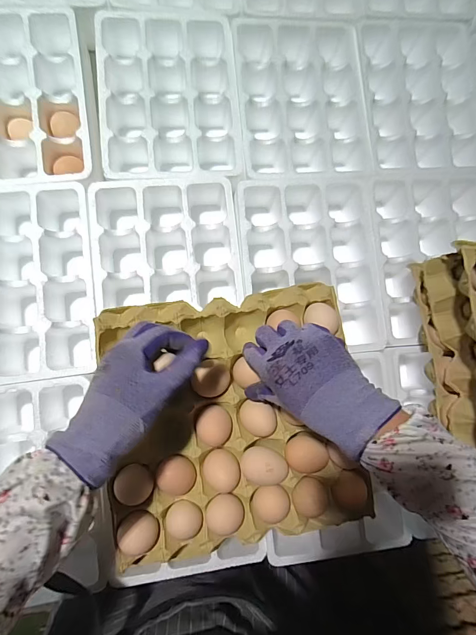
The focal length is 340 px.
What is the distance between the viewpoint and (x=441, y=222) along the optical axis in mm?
509

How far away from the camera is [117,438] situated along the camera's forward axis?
10.33 inches

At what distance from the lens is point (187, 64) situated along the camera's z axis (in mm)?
471

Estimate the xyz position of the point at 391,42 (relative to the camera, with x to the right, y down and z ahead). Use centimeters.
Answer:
(23.5, -42.1, 52.5)

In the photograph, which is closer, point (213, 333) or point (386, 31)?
point (213, 333)

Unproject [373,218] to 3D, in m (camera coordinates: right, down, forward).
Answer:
(0.189, -0.137, 0.477)

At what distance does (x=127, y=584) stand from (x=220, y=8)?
2.523 feet

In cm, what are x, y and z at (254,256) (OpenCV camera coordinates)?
(2.4, -9.3, 51.8)

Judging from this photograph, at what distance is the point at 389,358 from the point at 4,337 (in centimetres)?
50.6

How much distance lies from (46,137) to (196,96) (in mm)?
204

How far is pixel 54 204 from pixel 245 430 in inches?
15.59

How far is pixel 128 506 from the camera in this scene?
1.209 feet

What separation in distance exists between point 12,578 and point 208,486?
19.0cm

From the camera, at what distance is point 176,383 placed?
0.284m

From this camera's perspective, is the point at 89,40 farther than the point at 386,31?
No

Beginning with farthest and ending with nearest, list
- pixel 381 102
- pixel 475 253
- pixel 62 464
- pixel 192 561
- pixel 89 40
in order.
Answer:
1. pixel 381 102
2. pixel 89 40
3. pixel 192 561
4. pixel 475 253
5. pixel 62 464

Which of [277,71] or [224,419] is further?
[277,71]

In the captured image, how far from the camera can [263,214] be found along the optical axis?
1.696ft

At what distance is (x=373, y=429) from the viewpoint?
27.2 centimetres

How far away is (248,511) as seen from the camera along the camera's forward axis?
388 mm

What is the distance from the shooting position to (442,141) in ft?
1.663

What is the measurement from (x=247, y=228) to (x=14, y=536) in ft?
1.252

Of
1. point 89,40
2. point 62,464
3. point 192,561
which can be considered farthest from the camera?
point 89,40
